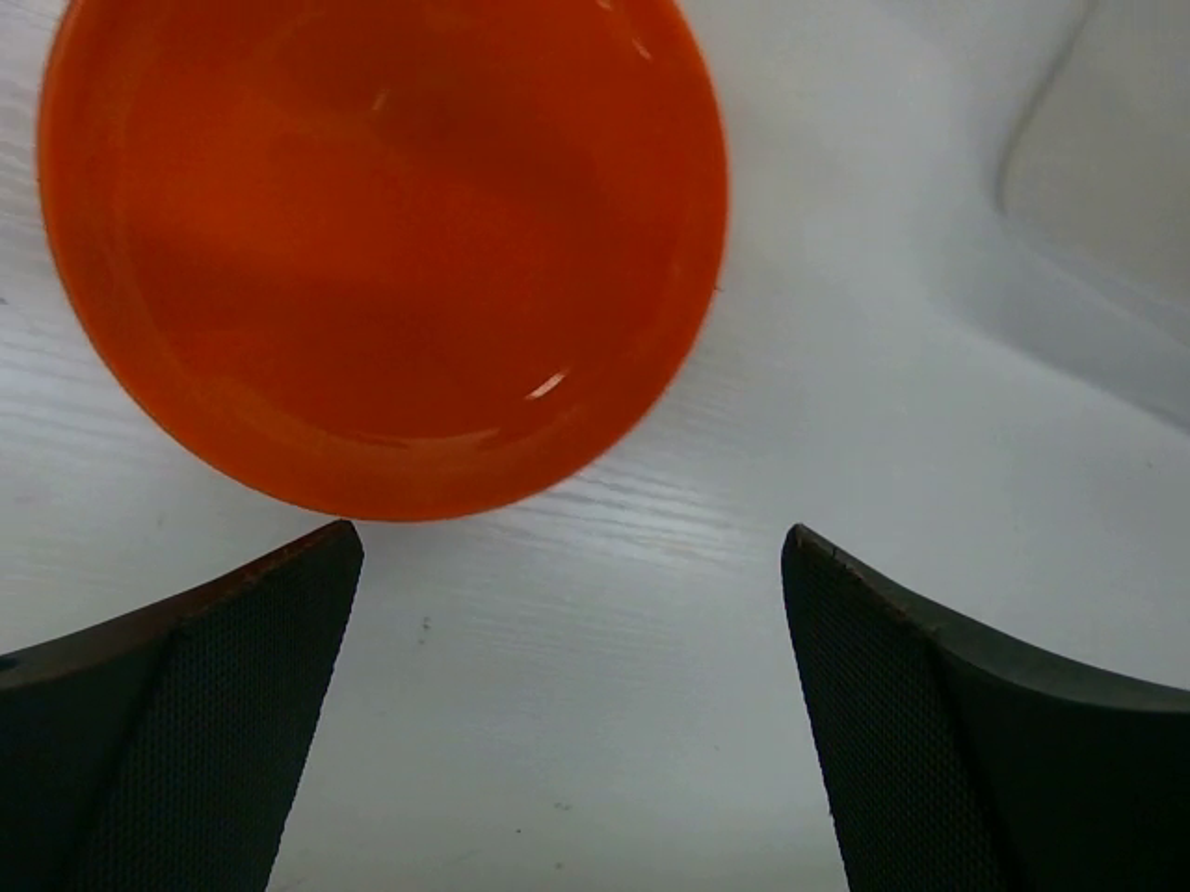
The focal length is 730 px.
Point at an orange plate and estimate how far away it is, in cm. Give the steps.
Position in the image: (391, 249)
Opposite edges: (56, 260), (718, 260)
Size in pixels = 718 - 56 = 662 px
Real size ≈ 15.1 cm
Distance = focal length * real size / size in pixels = 730 * 15.1 / 662 = 16.7 cm
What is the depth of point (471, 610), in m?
0.240
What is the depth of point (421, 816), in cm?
27.9
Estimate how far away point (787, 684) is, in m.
0.316
